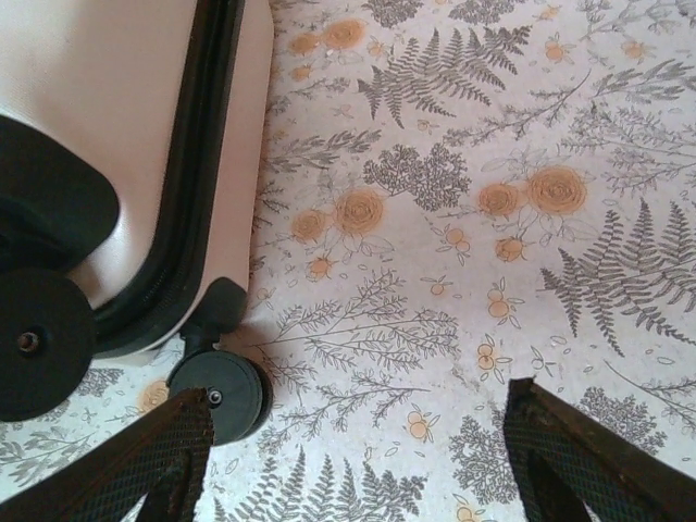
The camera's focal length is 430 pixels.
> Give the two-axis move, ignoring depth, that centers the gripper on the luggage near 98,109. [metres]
left 0.115, up 0.049
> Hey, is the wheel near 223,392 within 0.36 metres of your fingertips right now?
Yes.
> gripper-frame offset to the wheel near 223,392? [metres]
left 0.080, down 0.115, forward 0.125
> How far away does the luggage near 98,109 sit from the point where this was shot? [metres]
0.188
